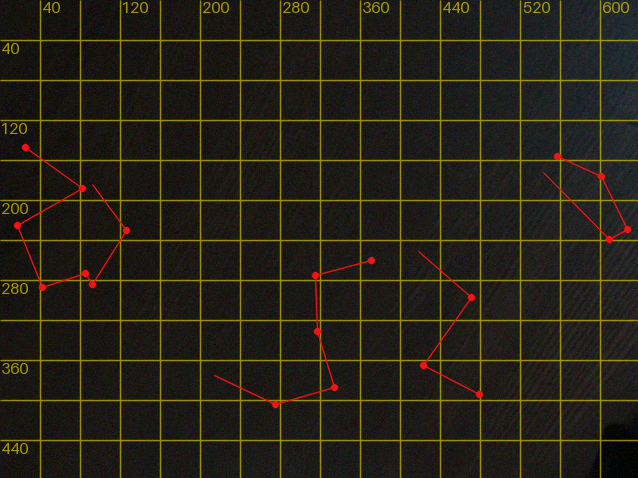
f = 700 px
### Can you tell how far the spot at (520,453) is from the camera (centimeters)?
37.6

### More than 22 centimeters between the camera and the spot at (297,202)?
yes

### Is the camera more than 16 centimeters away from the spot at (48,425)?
yes

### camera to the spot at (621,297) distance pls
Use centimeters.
35.1

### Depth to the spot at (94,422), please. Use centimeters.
37.5

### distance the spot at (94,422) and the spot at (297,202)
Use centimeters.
16.7

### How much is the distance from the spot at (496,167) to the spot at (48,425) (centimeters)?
27.0

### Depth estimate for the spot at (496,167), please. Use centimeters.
33.4

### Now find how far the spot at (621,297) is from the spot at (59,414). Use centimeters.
29.3

